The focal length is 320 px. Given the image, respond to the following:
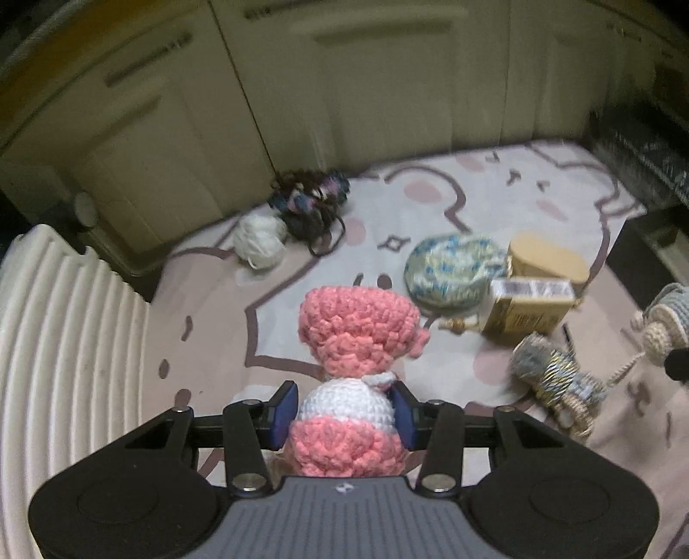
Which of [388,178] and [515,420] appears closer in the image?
[515,420]

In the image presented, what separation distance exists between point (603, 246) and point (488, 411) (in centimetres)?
26.8

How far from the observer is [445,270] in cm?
27.5

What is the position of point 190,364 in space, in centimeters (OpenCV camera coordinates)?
(-16.4, 5.2, 31.2)

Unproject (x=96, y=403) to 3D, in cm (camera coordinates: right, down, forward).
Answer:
(-24.4, 8.6, 23.7)

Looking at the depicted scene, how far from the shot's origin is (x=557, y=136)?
0.412 metres

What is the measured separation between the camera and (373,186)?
0.392 m

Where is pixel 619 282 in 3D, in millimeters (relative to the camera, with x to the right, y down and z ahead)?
(311, -37, 266)

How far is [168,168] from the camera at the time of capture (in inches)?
13.10

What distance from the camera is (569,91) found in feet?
1.093

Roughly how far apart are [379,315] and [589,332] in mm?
244

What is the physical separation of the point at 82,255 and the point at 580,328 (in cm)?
52.0

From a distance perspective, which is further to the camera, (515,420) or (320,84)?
(320,84)

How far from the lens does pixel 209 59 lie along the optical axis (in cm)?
23.8

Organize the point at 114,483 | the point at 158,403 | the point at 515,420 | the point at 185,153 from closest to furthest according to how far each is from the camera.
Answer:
1. the point at 114,483
2. the point at 515,420
3. the point at 158,403
4. the point at 185,153

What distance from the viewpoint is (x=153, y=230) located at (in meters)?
0.401

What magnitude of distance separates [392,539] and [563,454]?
4.8 centimetres

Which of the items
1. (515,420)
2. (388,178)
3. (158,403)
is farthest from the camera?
(388,178)

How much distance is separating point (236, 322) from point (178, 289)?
4.62 inches

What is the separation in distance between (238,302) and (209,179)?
0.178 m

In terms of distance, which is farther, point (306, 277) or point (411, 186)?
point (411, 186)

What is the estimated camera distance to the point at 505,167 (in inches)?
15.15

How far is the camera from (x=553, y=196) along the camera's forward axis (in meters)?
0.349
